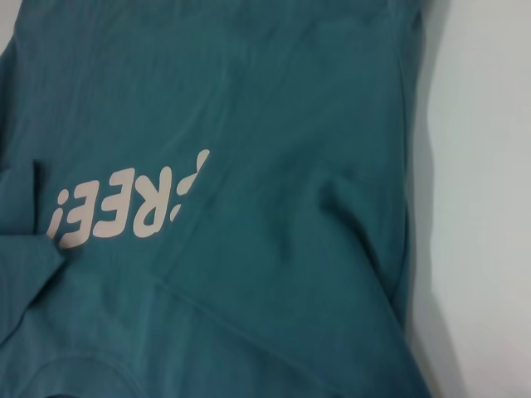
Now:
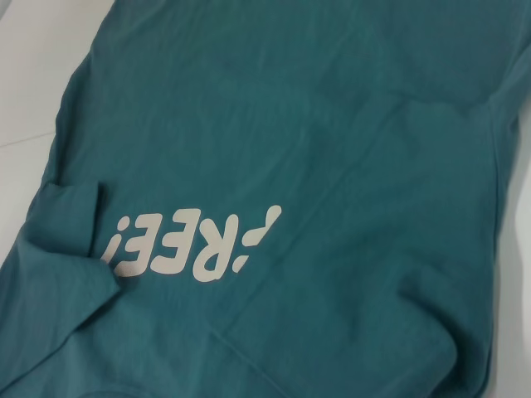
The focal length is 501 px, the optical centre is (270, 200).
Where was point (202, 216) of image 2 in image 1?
[137, 174]
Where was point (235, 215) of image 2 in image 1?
[167, 167]
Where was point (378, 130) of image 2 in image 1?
[292, 56]
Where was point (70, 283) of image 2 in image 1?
[17, 263]
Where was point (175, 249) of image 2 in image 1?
[114, 211]
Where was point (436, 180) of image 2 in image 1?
[347, 93]
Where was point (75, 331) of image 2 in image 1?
[29, 308]
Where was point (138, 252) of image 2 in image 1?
[79, 221]
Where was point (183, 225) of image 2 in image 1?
[120, 186]
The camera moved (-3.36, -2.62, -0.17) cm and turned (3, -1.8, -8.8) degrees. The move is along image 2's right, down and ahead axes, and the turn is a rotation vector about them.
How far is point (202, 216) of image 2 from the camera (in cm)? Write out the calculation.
Match in image 1: (137, 174)
Lens distortion: small
Corrected for the turn = (137, 174) rotated by (-3, 1.8, 8.8) degrees = (157, 182)
Parallax in x = 157 - 202 = -45 px
Pixels from centre = 157 - 270 = -113 px
Depth = (focal length * move right - pixels from centre * move ahead) / parallax = (501 * (-3.36) - (-113) * (-0.17)) / (-45) = (-1683.36 - 19.21) / (-45) = -1702.57 / (-45) = 37.8 cm
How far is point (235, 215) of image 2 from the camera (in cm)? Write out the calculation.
Match in image 1: (167, 167)
Lens distortion: small
Corrected for the turn = (167, 167) rotated by (-3, 1.8, 8.8) degrees = (188, 179)
Parallax in x = 188 - 235 = -47 px
Pixels from centre = 188 - 270 = -82 px
Depth = (focal length * move right - pixels from centre * move ahead) / parallax = (501 * (-3.36) - (-82) * (-0.17)) / (-47) = (-1683.36 - 13.94) / (-47) = -1697.3 / (-47) = 36.1 cm
